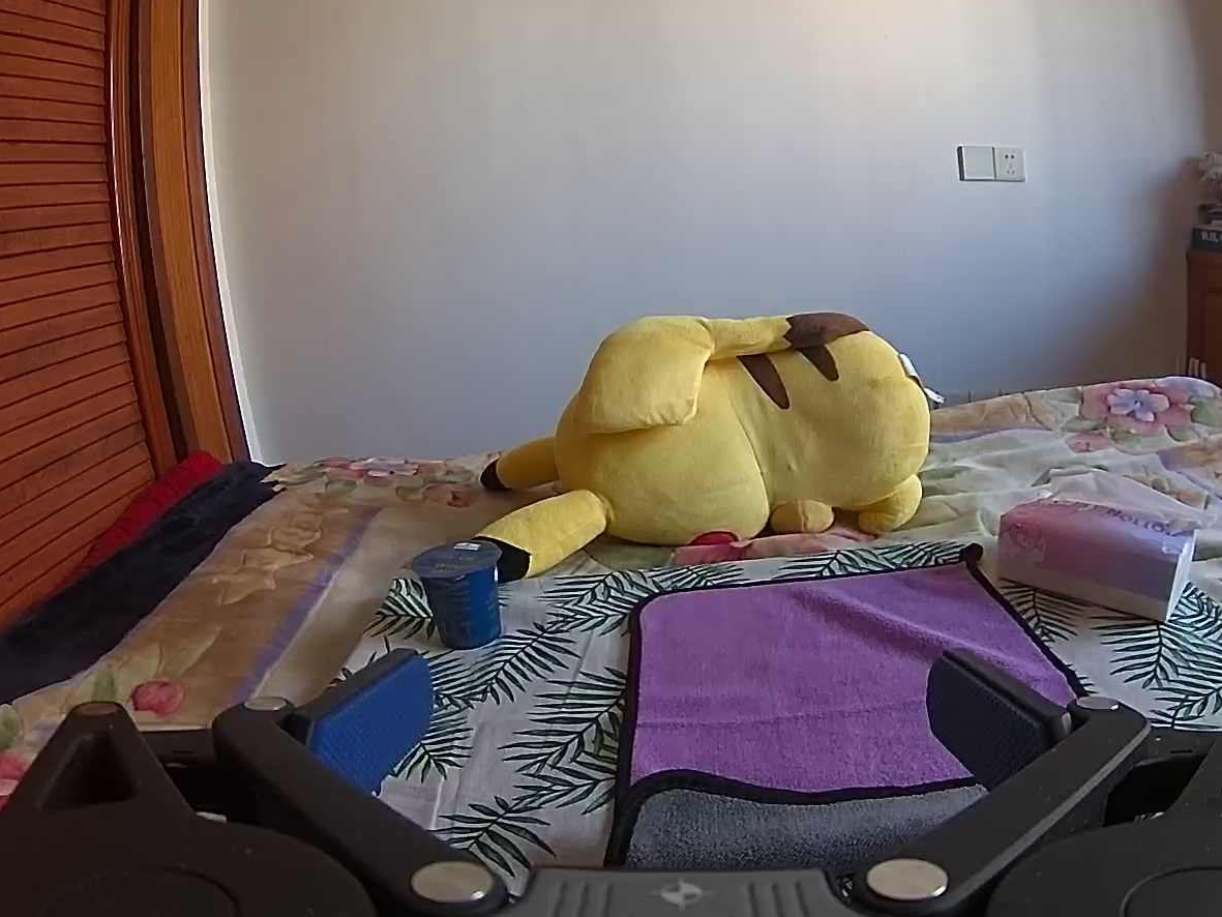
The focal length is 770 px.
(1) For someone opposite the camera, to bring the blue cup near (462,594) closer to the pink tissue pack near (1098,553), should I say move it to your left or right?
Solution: left
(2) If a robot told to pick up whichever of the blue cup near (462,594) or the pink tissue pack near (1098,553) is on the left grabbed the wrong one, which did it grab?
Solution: the pink tissue pack
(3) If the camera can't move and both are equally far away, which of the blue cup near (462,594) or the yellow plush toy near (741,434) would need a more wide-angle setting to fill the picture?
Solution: the yellow plush toy
